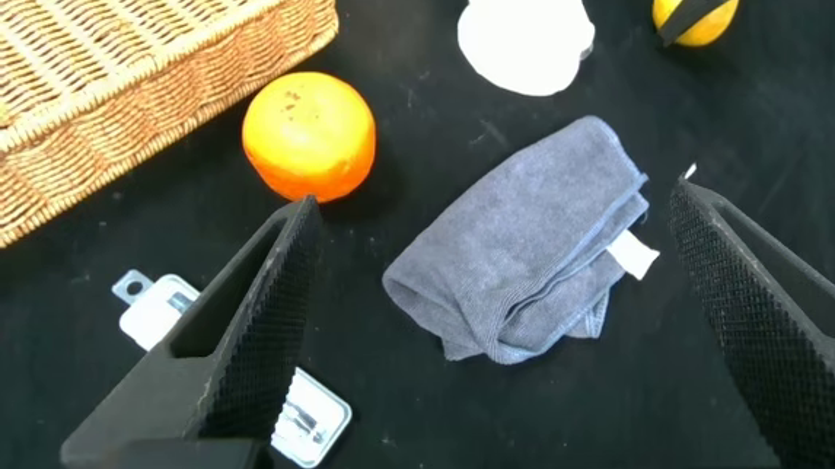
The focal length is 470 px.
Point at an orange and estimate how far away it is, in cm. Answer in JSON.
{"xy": [309, 124], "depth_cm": 23.6}
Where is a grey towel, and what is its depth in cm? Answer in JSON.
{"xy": [500, 280], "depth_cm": 26.6}
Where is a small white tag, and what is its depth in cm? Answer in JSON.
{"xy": [630, 251], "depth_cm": 30.8}
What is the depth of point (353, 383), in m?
0.256
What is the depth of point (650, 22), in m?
0.431
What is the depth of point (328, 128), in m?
0.239
